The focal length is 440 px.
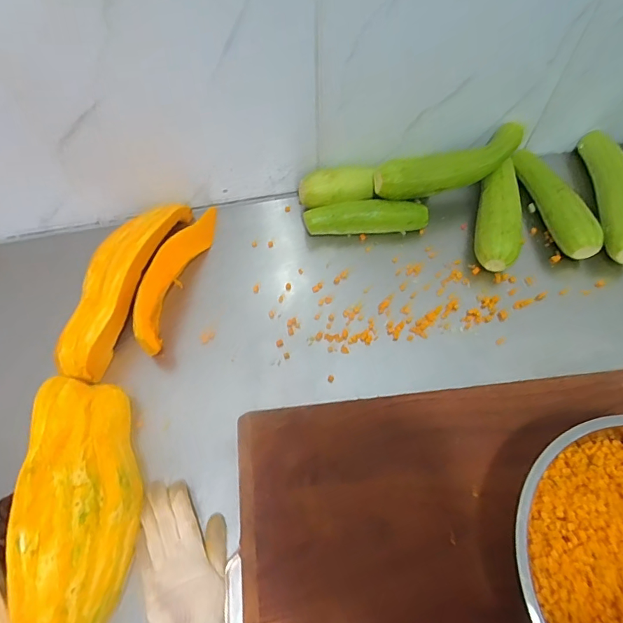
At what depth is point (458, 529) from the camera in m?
0.54

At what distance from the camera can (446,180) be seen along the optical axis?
784 mm

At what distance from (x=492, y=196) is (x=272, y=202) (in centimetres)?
39.1

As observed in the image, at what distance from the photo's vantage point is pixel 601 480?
505 mm

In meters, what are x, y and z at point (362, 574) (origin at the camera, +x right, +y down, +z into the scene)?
(0.060, 0.313, 0.522)

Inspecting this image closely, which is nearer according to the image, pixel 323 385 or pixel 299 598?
pixel 299 598

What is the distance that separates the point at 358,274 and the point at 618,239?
1.433ft

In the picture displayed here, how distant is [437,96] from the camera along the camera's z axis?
0.72m

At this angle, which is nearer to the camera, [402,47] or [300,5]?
[300,5]

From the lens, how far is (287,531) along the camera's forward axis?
0.54 meters

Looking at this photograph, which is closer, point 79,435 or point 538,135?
point 79,435

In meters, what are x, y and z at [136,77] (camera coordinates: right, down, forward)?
(-0.235, -0.314, 0.588)

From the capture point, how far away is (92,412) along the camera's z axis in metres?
0.57

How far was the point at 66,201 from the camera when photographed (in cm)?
74.1

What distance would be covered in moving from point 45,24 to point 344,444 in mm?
628

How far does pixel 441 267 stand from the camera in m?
0.76

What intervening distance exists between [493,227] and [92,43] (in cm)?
62.7

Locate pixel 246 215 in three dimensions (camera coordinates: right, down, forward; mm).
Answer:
(-121, -177, 809)

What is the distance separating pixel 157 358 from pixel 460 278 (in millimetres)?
512

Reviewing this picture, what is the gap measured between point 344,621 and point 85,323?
0.51 m

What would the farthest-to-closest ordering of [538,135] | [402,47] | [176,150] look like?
[538,135] → [176,150] → [402,47]

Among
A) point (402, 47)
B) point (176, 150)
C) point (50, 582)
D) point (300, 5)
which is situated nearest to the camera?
point (50, 582)

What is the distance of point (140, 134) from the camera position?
2.182 feet
